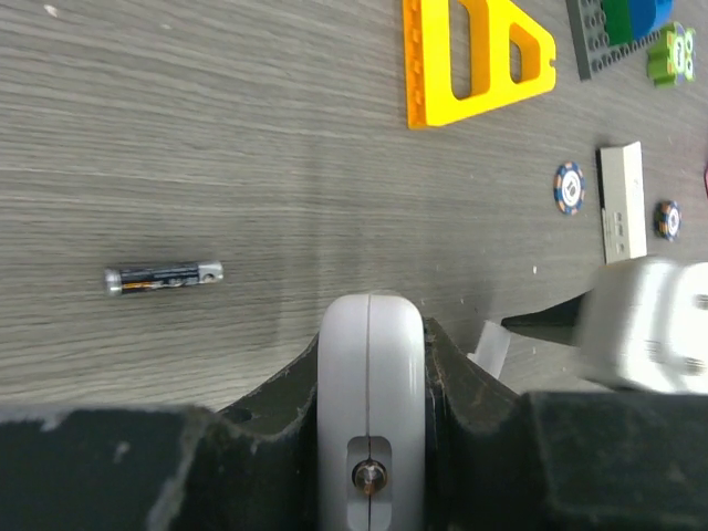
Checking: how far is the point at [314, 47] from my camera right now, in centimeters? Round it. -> 23 cm
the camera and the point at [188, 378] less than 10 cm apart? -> no
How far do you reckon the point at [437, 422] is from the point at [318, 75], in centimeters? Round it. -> 19 cm
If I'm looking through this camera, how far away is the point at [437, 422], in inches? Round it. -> 3 in
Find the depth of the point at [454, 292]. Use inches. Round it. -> 12 in
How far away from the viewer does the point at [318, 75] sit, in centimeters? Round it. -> 23 cm
